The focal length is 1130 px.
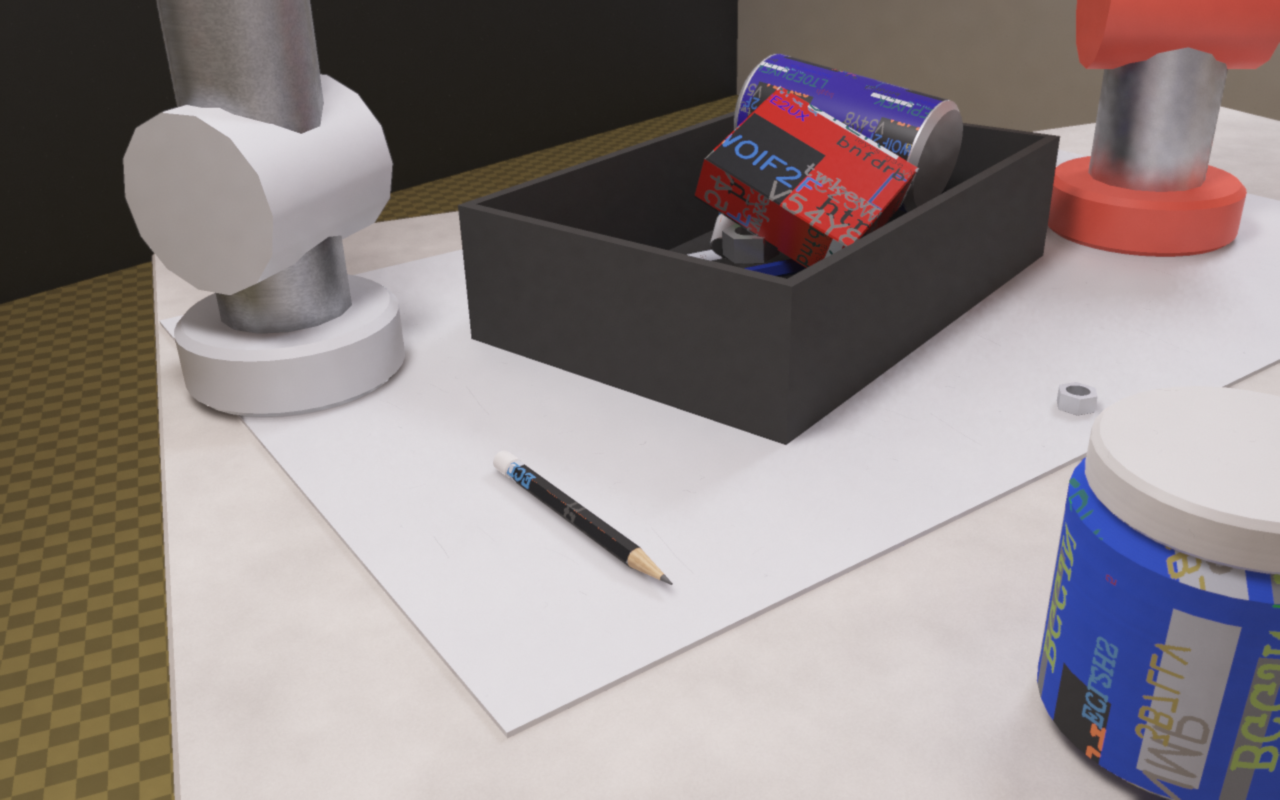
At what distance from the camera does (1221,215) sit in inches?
27.18

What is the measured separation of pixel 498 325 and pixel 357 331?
3.22 inches

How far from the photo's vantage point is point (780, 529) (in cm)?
44.2

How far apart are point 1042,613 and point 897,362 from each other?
20.1cm

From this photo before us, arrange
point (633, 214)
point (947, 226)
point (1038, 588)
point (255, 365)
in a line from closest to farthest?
point (1038, 588), point (255, 365), point (947, 226), point (633, 214)

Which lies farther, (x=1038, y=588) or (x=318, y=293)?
(x=318, y=293)

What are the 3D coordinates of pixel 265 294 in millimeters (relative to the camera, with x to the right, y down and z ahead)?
(-175, -49, 531)

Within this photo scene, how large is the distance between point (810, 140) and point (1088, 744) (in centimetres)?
34.8

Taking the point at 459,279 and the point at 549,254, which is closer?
the point at 549,254

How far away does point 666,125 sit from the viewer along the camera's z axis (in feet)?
13.827

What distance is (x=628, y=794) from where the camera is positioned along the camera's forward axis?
32.6 cm

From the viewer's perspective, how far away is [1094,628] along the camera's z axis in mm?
313

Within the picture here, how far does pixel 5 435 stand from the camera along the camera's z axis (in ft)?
7.040

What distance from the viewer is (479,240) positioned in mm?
580

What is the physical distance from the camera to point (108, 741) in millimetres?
1411

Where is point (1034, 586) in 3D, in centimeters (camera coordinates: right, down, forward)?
(14.3, 6.7, 40.9)

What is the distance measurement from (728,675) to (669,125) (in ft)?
13.126
